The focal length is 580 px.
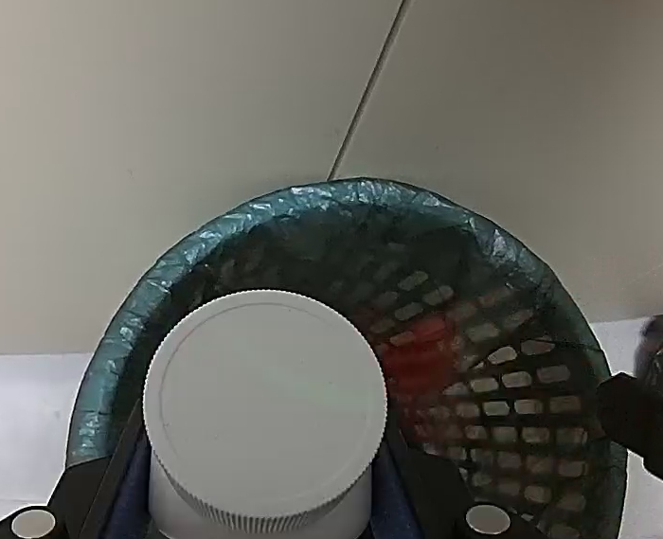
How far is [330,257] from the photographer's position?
344mm

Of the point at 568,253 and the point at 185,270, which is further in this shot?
the point at 568,253

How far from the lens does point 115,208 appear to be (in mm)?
310

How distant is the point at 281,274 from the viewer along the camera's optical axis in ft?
1.13

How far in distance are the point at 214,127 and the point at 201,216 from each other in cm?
9.2

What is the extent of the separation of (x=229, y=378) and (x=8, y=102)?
19.2 centimetres

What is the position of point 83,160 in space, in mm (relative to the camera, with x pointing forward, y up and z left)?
(258, 53, 118)

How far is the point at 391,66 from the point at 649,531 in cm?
92.5

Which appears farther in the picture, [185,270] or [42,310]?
[42,310]

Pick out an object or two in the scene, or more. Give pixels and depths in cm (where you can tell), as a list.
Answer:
- white lidded jar (264, 412): 8.0 cm
- teal mesh trash basket (575, 489)

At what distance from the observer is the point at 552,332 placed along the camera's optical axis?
0.32 m

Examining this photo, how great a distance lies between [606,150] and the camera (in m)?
0.30

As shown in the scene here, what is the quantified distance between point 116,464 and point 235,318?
0.102ft

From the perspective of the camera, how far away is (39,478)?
0.65m

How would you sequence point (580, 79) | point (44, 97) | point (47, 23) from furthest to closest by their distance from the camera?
point (580, 79) > point (44, 97) > point (47, 23)

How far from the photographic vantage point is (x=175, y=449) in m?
0.07

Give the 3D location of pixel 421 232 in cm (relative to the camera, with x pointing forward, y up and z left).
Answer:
(32.6, 2.1, -5.1)

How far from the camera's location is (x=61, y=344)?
1.932ft
